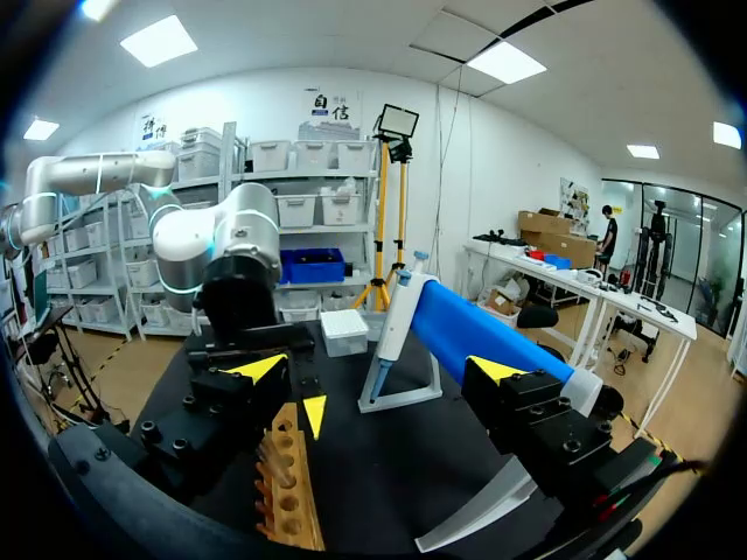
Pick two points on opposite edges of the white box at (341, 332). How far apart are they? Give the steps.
Actual size ≈ 10.6 cm
Endpoints: (324, 335), (368, 329)
Apparent size = √((368 − 324)² + (335 − 329)²) = 44 px
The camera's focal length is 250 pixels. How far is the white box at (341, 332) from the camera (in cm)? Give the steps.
Distance = focal length × actual size ÷ apparent size = 250 × 10.6 ÷ 44 = 60.2 cm
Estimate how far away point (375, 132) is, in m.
1.535
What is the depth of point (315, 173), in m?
1.631
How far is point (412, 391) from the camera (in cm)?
43.8
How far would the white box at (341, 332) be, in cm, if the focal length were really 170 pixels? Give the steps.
Distance = focal length × actual size ÷ apparent size = 170 × 10.6 ÷ 44 = 41.0 cm
